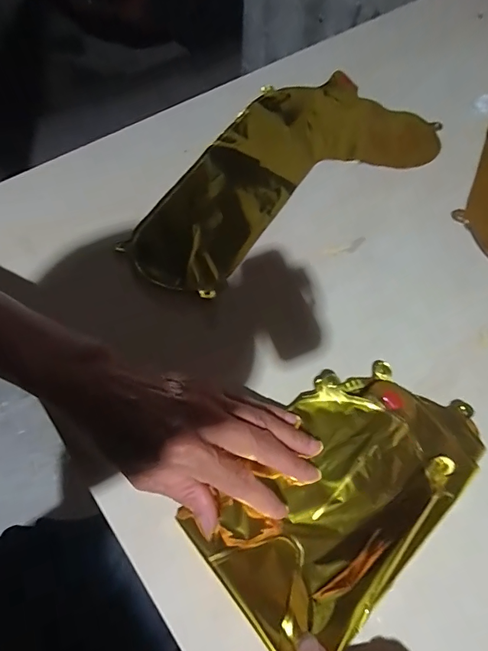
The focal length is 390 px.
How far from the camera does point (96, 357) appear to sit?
28.8 cm

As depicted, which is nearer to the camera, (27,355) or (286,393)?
(27,355)

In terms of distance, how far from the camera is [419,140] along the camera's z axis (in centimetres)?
49.5

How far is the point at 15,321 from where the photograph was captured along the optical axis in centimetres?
29.0

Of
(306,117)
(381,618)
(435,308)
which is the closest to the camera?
(381,618)

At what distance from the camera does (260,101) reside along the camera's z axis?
21.01 inches

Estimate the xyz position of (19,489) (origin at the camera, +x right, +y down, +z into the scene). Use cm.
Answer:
(-61.0, 44.6, 106.7)

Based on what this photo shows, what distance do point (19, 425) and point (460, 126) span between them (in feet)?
4.129

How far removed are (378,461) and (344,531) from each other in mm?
58

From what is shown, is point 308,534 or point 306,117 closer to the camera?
point 308,534

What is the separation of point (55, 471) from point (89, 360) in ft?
3.238

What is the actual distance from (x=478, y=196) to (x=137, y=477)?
0.462 m

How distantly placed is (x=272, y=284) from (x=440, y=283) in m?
0.170

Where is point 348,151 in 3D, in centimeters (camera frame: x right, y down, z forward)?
(12.9, -21.5, 48.4)

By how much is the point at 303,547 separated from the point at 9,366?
0.825 ft

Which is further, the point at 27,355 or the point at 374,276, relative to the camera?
the point at 374,276

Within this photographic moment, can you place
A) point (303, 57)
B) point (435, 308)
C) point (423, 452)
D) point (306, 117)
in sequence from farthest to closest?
1. point (303, 57)
2. point (306, 117)
3. point (435, 308)
4. point (423, 452)

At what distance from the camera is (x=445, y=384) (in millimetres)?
350

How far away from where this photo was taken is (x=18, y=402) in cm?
119.5

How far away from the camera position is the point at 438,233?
42.8cm

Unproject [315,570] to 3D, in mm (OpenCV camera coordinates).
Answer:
(51, 174, 277)

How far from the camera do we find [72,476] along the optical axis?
1.081 metres

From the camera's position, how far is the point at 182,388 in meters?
0.284
